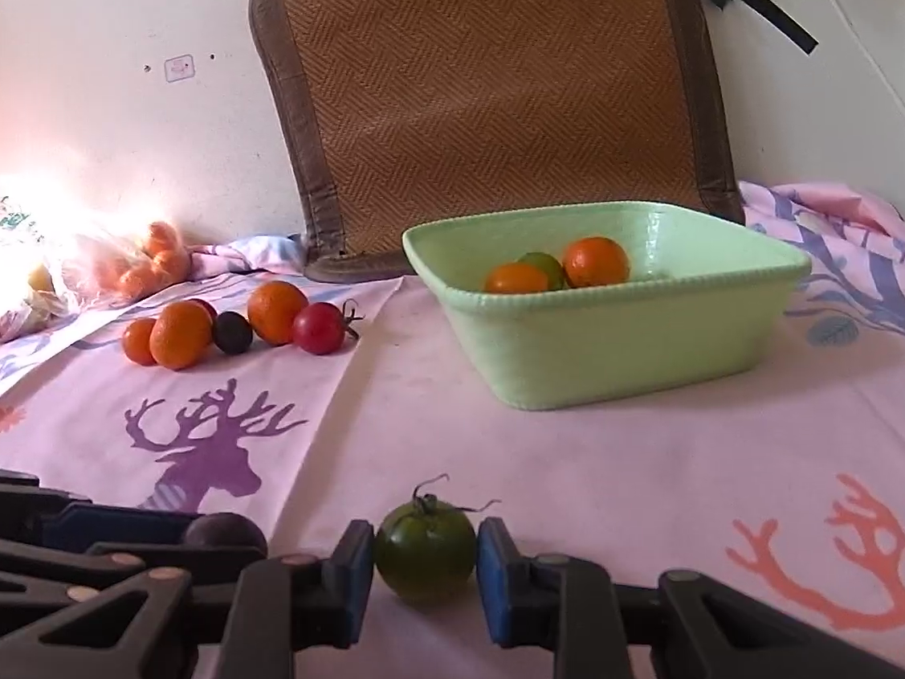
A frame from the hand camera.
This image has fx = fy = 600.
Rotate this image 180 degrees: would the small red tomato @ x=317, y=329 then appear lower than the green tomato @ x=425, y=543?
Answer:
yes
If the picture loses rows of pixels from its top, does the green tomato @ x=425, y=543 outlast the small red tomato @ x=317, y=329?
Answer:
yes
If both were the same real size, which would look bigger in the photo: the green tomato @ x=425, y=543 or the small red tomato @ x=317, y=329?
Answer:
the green tomato
